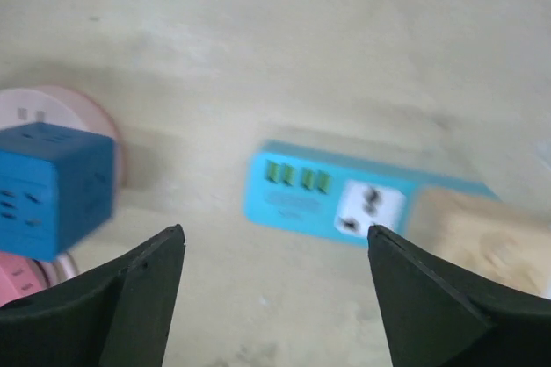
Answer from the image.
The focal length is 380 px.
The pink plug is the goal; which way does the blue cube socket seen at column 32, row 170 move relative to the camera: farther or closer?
Farther.
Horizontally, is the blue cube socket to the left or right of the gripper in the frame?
Left.
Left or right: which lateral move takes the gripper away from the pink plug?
Right.
